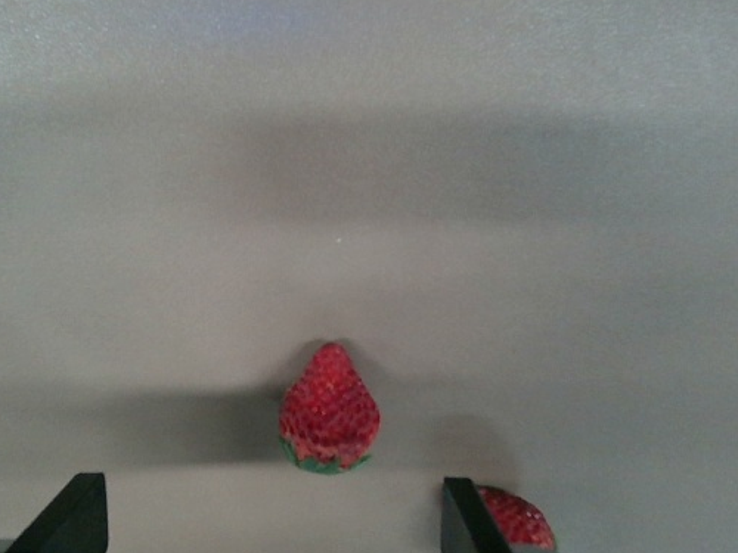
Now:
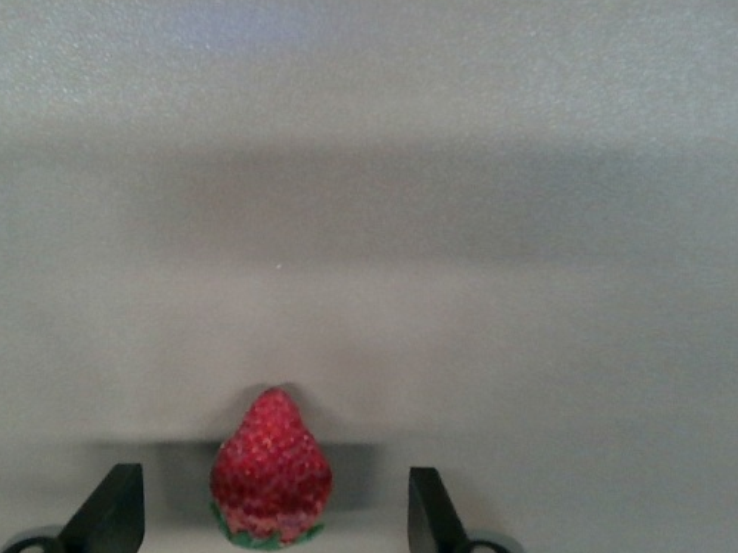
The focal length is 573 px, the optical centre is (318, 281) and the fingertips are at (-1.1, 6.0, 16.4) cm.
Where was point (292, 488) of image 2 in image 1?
[352, 423]
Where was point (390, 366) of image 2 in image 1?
[428, 324]
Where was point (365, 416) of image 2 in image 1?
[405, 366]
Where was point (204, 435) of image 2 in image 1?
[270, 381]
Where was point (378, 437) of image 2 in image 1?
[415, 384]
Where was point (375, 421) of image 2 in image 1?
[414, 370]
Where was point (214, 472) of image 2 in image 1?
[284, 410]
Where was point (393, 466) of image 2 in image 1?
[428, 410]
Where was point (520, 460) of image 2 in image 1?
[533, 408]
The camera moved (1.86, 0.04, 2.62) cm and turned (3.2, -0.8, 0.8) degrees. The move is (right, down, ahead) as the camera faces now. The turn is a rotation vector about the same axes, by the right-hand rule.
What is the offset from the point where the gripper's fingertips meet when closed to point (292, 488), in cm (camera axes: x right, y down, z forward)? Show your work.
Match in image 1: (352, 423)
Lens distortion: small
Without the rotation = (352, 423) rotated by (-3.2, 0.8, -0.8) degrees = (363, 457)
Parallax in x = 363 - 292 = 71 px
Pixels from centre = 363 - 318 = 45 px
Depth = (focal length * move right - pixels from centre * move ahead) / parallax = (573 * 1.86 - 45 * 2.62) / 71 = (1065.78 - 117.9) / 71 = 947.88 / 71 = 13.4 cm
Right of the camera = (x - centre x) * depth / focal length = (292 - 318) * 13.4 / 573 = -0.6 cm
Down from the camera = (y - centre y) * depth / focal length = (488 - 281) * 13.4 / 573 = 4.8 cm
From the fingertips = (right, down, depth) - fingertips = (-0.6, 4.8, 13.4) - (-1.1, 6.0, 16.4) = (0.5, -1.2, -3.0) cm
Between the fingers? maybe
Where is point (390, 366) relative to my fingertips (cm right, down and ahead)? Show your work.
Match in image 1: (428, 324)
Lens distortion: small
Without the rotation = (428, 324) rotated by (-3.2, 0.8, -0.8) degrees = (438, 355)
Parallax in x = 438 - 390 = 48 px
Pixels from centre = 438 - 318 = 120 px
Depth = (focal length * move right - pixels from centre * move ahead) / parallax = (573 * 1.86 - 120 * 2.62) / 48 = (1065.78 - 314.4) / 48 = 751.38 / 48 = 15.7 cm
Right of the camera = (x - centre x) * depth / focal length = (390 - 318) * 15.7 / 573 = 2.0 cm
Down from the camera = (y - centre y) * depth / focal length = (366 - 281) * 15.7 / 573 = 2.3 cm
From the fingertips = (right, down, depth) - fingertips = (2.0, 2.3, 15.7) - (-1.1, 6.0, 16.4) = (3.1, -3.7, -0.7) cm
Between the fingers? no
